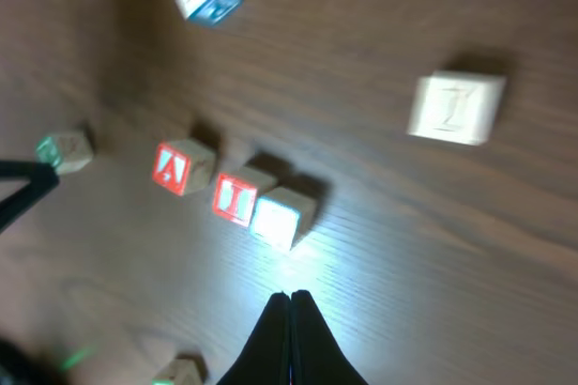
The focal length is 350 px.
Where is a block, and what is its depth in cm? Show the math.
Position in the image: (458, 95)
Edge pixels: (450, 141), (462, 73)
Apparent size = √((462 − 450)² + (141 − 73)²) = 69 px
Actual size ≈ 3.2 cm
Depth = focal length × actual size / apparent size = 350 × 3.2 / 69 = 16.2 cm
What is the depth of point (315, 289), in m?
0.255
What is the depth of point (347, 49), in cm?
20.7
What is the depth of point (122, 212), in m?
0.321
